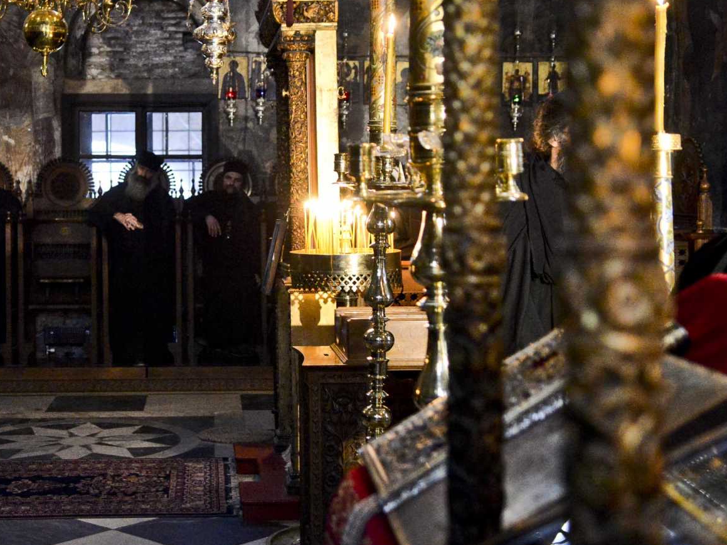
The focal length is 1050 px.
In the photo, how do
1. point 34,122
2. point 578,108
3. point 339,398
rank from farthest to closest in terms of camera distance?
point 34,122 → point 339,398 → point 578,108

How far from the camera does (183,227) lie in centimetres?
909

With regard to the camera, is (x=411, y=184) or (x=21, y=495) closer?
(x=411, y=184)

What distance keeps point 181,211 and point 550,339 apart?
780 cm

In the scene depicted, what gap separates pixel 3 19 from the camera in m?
12.5

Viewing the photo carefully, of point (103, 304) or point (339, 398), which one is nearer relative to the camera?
point (339, 398)

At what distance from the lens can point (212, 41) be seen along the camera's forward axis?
9.91 meters

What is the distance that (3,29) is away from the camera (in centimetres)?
1249

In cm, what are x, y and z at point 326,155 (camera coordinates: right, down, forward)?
(-19, -60, 540)

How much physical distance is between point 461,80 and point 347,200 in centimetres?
327

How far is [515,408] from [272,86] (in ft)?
37.9

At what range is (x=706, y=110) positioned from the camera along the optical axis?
9.65 m

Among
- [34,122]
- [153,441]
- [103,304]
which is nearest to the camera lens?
[153,441]

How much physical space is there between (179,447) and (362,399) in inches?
118

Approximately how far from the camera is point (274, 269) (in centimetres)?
639

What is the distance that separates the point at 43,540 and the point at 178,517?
2.22 feet

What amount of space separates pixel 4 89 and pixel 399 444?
1214 cm

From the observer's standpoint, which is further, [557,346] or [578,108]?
[557,346]

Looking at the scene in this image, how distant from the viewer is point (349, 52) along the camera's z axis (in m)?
12.9

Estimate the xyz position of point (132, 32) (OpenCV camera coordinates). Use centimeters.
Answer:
(-306, -320, 1365)

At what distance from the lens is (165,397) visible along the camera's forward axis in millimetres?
8130

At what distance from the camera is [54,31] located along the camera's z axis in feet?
26.9

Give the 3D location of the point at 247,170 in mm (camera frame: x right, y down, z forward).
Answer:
(-1083, -951, 9771)
